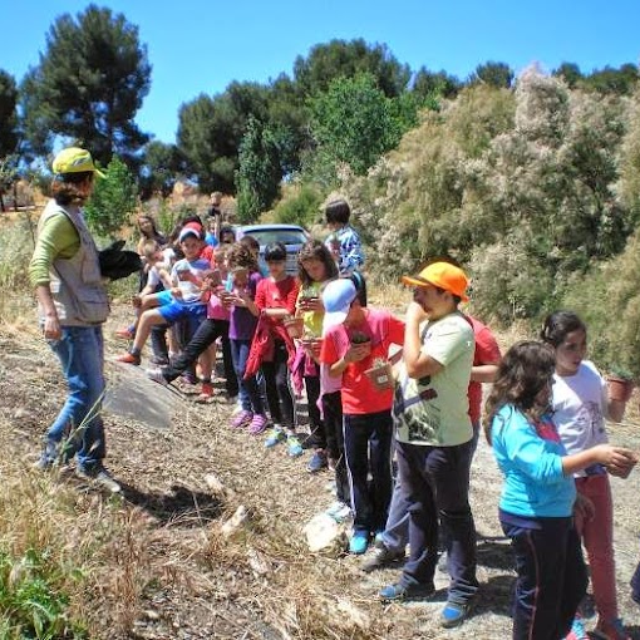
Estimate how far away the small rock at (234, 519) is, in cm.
386.3
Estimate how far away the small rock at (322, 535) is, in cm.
421.1
